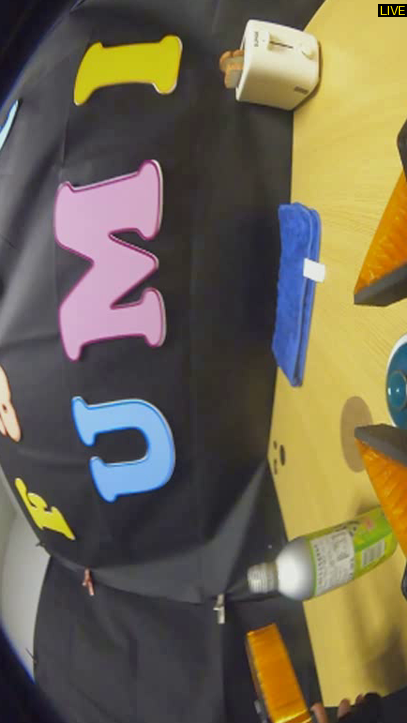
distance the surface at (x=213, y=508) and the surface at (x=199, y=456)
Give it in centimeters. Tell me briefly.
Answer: Around 24.1 cm, point to point.
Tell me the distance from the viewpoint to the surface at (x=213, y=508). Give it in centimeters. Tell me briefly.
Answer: Depth: 86.2 cm.
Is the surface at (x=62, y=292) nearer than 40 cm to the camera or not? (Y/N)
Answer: N
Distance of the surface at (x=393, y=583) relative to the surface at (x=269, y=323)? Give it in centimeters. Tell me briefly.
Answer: It comes to 57.2 cm.
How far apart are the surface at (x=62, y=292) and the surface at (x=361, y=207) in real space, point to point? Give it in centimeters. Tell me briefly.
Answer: Roughly 60.3 cm in a straight line.
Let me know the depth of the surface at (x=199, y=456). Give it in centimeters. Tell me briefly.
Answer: Maybe 76.4 cm.
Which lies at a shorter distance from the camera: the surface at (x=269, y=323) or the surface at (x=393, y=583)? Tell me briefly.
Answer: The surface at (x=393, y=583) is nearer.
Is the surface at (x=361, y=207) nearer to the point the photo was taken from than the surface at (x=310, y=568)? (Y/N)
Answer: N
